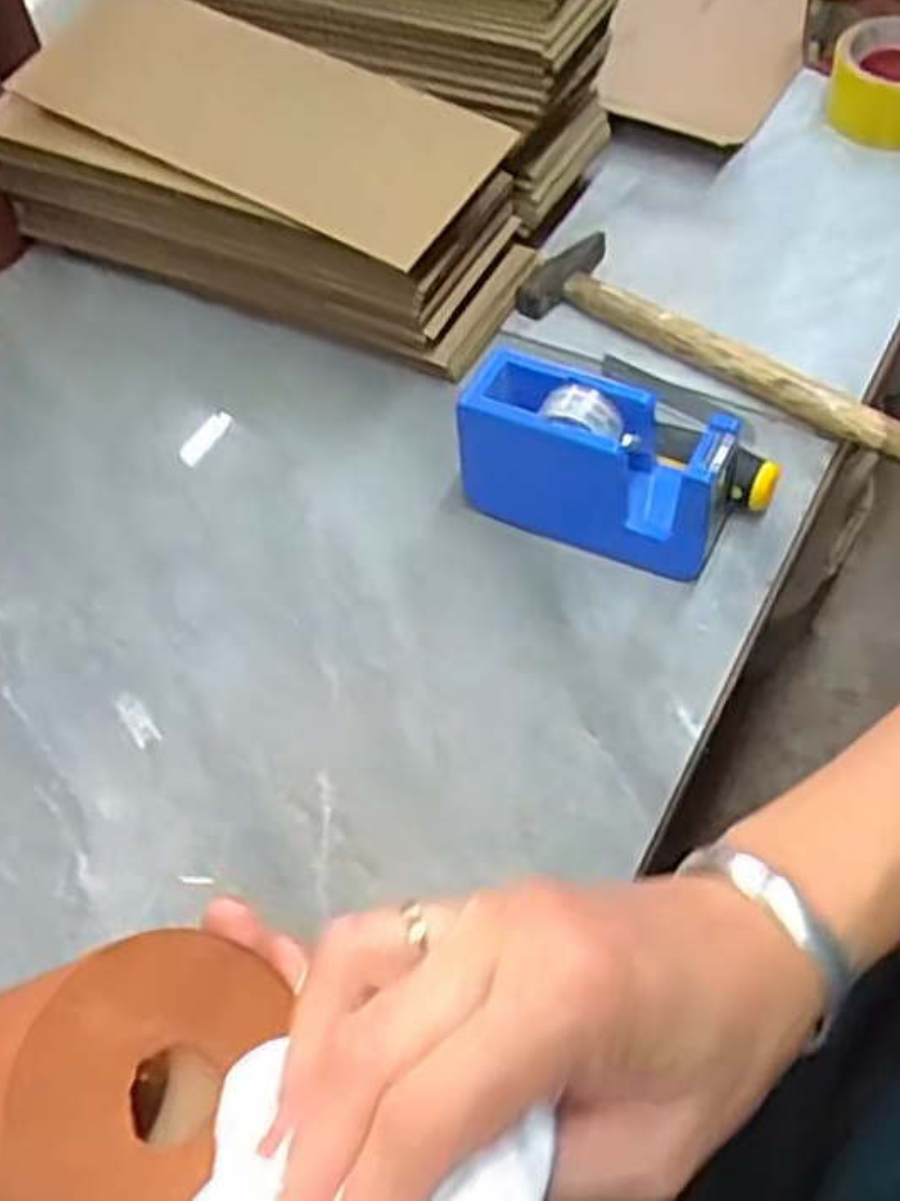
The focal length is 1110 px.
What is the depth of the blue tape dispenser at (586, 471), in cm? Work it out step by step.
Edge pixels: (455, 403), (748, 502)
True size ≈ 15.1 cm
Apparent size = √((748 − 455)² + (502 − 403)²) = 309 px
Depth = focal length × true size ÷ apparent size = 1110 × 15.1 ÷ 309 = 54.2 cm
